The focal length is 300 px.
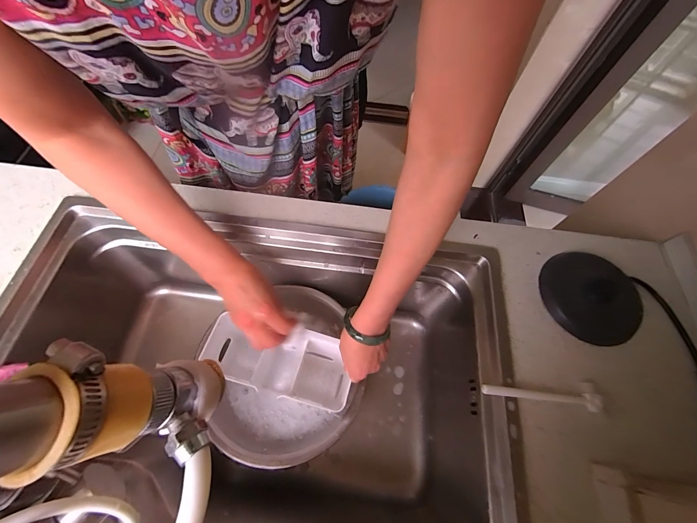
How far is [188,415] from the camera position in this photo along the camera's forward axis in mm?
131

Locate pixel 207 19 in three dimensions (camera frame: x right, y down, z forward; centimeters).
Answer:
(-9.6, -16.5, 20.4)

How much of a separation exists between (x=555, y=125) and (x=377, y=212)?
1107 mm

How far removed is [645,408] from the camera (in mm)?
398

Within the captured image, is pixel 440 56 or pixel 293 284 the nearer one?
pixel 440 56

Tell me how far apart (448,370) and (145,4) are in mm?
602

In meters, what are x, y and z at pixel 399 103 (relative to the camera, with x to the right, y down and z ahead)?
(0.287, -0.892, 1.697)

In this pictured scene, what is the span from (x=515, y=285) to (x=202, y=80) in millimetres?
476

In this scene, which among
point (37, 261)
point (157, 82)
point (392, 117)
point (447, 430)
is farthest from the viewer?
point (392, 117)

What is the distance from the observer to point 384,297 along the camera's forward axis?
1.186ft

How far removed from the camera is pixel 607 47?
90.5 centimetres

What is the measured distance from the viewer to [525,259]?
473 mm

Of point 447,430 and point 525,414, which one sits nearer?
point 525,414

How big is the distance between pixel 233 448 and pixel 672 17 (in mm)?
1426

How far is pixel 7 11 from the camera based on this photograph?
187 mm

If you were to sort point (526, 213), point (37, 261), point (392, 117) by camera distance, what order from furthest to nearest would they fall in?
point (392, 117)
point (526, 213)
point (37, 261)

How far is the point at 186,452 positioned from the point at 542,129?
1.46 metres

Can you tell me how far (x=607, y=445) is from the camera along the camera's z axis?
36.0 centimetres

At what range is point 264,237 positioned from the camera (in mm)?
470

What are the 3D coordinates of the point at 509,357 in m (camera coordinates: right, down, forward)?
(0.215, 0.129, 0.401)

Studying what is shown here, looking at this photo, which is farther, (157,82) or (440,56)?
(157,82)

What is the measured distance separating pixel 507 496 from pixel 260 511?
36.3 centimetres

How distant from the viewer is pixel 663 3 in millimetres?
786
